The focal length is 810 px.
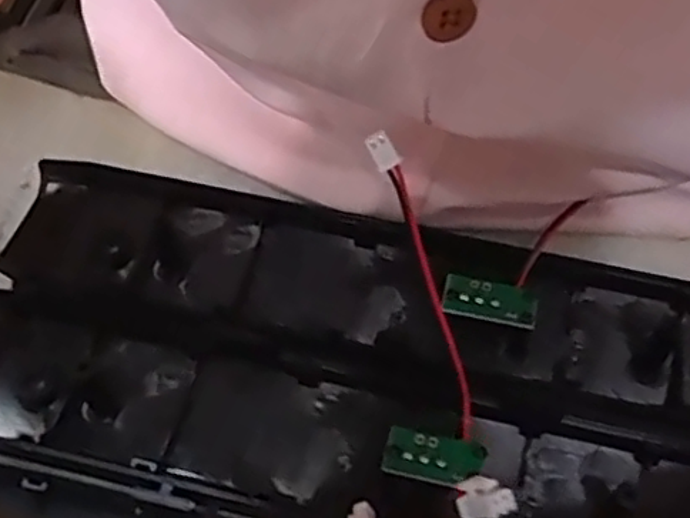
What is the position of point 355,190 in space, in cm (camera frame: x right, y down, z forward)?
(0.4, -2.3, 27.7)

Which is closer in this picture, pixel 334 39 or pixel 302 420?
pixel 334 39

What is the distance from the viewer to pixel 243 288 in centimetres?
28.3

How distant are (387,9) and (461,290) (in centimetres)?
11.6

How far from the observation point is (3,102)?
324 mm

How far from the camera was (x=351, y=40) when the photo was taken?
18.1 cm

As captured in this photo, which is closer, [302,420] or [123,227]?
[302,420]

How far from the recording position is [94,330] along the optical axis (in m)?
0.283

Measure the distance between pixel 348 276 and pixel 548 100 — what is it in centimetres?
11.3

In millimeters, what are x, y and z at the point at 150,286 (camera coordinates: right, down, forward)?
(-68, 10, 288)

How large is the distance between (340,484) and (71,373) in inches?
3.89

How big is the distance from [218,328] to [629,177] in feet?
0.467

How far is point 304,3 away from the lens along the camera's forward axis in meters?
0.177

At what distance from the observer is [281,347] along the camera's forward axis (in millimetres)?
275

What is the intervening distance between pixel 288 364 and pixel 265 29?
0.395 ft

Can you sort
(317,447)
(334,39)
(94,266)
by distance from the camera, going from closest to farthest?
(334,39), (317,447), (94,266)

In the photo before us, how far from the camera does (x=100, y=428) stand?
0.270m

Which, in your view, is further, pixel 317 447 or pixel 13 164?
pixel 13 164

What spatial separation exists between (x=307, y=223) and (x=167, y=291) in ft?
0.178

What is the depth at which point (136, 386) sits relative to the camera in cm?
27.5

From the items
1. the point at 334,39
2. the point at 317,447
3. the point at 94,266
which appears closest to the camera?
the point at 334,39

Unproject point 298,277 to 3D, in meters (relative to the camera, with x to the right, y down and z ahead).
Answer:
(-0.016, 0.006, 0.281)

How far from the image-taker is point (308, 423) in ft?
0.860
